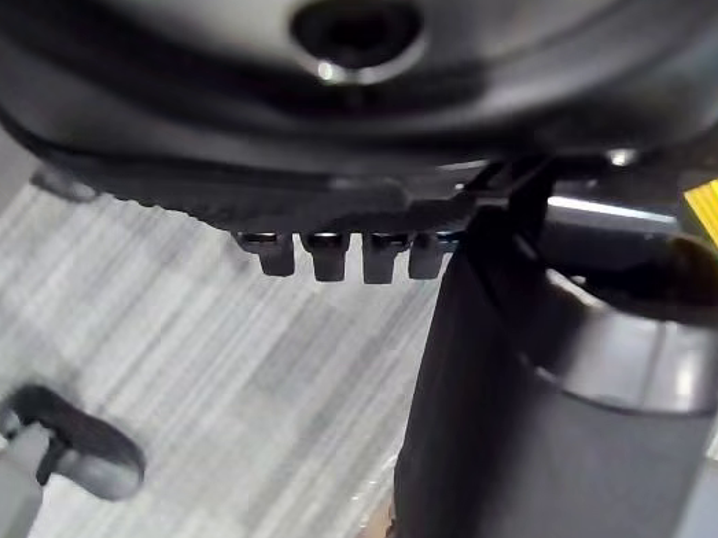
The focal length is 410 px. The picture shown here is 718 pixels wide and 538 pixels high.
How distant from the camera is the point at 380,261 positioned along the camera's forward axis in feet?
0.510

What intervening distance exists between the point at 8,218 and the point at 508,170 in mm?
648

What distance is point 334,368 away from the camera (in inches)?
25.66

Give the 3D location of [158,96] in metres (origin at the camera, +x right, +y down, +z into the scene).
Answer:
(-0.022, -0.019, 0.047)

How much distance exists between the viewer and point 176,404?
579 millimetres

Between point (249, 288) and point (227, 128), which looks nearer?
point (227, 128)

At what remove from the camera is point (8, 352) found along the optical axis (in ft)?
1.702

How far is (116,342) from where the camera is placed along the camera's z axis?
553 millimetres

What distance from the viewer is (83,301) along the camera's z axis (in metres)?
0.539

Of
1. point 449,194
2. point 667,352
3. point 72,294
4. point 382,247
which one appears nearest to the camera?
point 667,352

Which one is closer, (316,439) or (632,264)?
(632,264)

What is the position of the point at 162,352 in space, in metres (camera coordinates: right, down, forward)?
(-0.280, 0.119, 0.570)

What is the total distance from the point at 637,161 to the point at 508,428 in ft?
0.110

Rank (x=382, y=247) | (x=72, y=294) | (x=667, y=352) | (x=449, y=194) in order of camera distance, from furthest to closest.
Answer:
(x=72, y=294) > (x=382, y=247) > (x=449, y=194) > (x=667, y=352)

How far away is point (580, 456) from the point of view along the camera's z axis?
0.043 m

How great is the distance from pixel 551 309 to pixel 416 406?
37 mm

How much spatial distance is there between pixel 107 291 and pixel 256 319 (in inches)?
7.84

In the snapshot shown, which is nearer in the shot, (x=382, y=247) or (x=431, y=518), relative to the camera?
(x=431, y=518)

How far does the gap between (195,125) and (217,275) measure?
56.5cm

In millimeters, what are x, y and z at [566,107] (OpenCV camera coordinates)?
(22, -17, 45)

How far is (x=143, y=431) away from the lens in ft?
1.864

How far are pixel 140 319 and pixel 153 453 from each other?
202mm

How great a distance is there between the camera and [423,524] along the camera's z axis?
6.1cm
